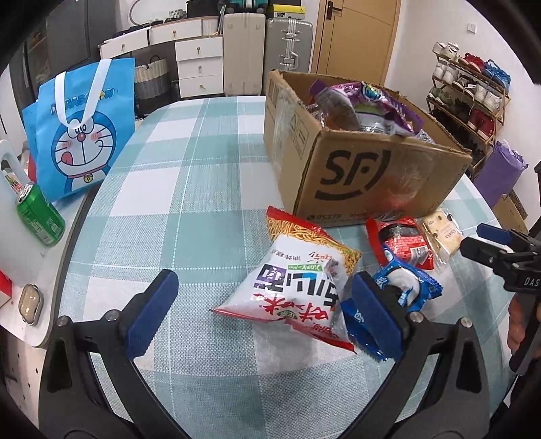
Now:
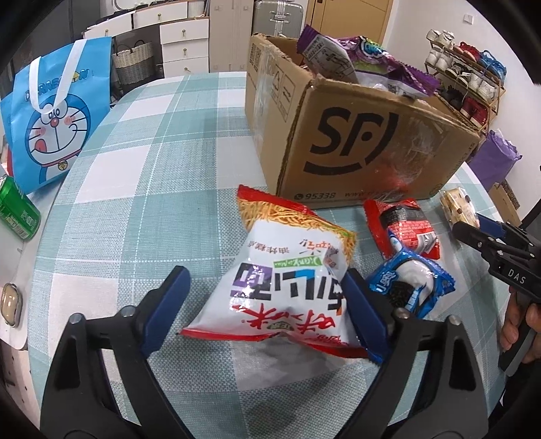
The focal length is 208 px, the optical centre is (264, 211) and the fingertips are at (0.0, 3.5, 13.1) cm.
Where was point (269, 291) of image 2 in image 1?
[282, 285]
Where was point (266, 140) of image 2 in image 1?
[284, 171]
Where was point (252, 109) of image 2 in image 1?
[270, 140]
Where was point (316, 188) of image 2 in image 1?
[325, 210]
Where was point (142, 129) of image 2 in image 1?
[170, 151]
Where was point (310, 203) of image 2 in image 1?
[320, 223]
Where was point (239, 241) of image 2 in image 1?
[263, 253]
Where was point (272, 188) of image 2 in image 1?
[289, 210]
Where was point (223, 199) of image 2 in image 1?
[248, 218]
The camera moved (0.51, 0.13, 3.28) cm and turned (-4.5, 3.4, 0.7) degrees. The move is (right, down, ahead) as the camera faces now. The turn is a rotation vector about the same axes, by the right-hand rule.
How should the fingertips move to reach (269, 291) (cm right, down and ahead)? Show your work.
Same point in image 1: (282, 285)
Lens distortion: too large to triangulate
Estimated depth ≈ 7.7 cm
Right of the camera = (x - centre x) · depth / focal length = (269 - 264) · 7.7 / 208 = 0.2 cm
Down from the camera = (y - centre y) · depth / focal length = (291 - 211) · 7.7 / 208 = 3.0 cm
Offset = (right, down, depth) - fingertips = (0.2, 3.0, 7.7) - (0.0, 3.5, 13.1) = (0.2, -0.5, -5.4) cm
Between the fingers? no
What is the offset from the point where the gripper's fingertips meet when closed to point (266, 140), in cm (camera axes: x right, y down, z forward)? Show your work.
Same point in image 1: (284, 171)
Lens distortion: too large to triangulate
Estimated depth ≈ 15.4 cm
Right of the camera ≈ 0.1 cm
Down from the camera ≈ -5.5 cm
Offset = (right, down, depth) - fingertips = (0.1, -5.5, 15.4) - (0.0, 3.5, 13.1) = (0.1, -9.0, 2.3) cm
Between the fingers? no
